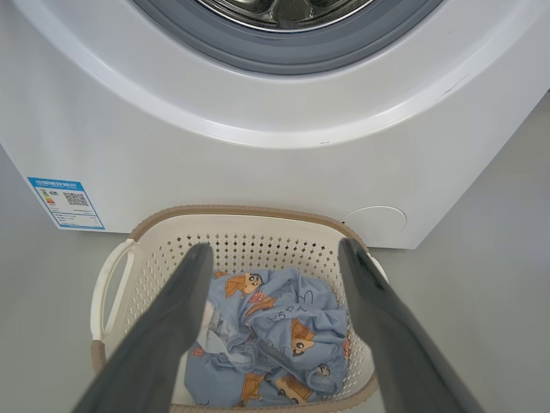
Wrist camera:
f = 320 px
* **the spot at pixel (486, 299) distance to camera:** 52cm
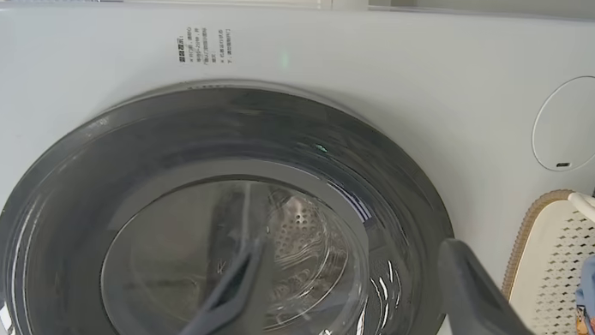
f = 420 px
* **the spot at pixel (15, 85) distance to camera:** 37cm
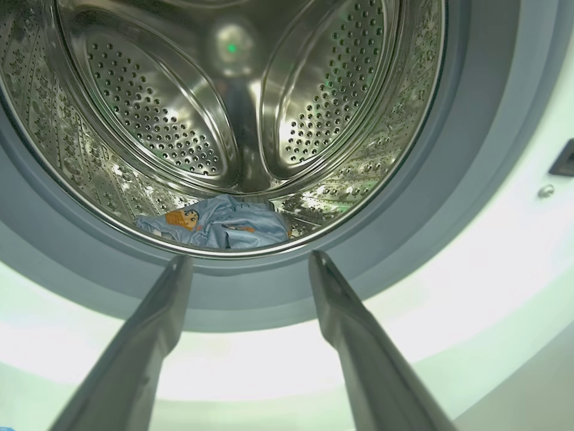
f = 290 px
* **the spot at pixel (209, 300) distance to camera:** 22cm
